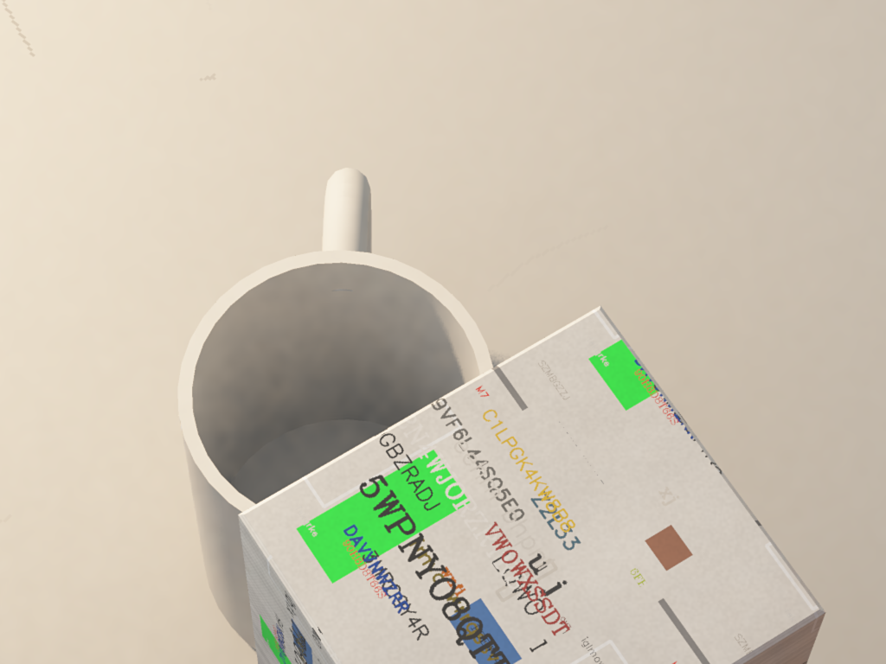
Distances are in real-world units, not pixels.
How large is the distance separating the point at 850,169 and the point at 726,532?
27.3cm

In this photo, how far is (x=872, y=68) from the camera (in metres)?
0.758

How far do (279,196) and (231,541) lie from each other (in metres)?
0.133

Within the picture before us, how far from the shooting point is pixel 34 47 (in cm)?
75.8

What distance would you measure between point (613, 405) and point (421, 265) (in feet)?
0.782

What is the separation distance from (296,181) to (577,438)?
26.0 centimetres

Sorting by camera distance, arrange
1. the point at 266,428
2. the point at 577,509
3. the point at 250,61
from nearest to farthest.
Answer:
the point at 577,509, the point at 266,428, the point at 250,61

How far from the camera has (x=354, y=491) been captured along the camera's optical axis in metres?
0.491

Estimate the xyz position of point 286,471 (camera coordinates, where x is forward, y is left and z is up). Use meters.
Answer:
(0.704, 0.037, -0.033)

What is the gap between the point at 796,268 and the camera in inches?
28.86

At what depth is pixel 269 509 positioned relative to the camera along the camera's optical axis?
1.604ft

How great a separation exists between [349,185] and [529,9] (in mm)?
126

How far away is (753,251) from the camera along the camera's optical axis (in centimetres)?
73.5

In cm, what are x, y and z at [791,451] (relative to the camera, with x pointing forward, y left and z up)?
(71.2, -8.4, -2.9)

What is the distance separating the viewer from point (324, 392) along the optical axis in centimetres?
69.5

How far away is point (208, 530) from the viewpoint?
0.646m

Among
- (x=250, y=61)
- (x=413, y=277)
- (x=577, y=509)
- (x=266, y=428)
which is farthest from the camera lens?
(x=250, y=61)

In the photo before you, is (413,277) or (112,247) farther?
(112,247)

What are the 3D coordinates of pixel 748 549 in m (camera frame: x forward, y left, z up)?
(0.487, -0.050, -0.036)

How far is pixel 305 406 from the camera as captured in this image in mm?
699

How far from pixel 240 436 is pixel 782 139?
0.163m

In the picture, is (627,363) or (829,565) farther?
(829,565)
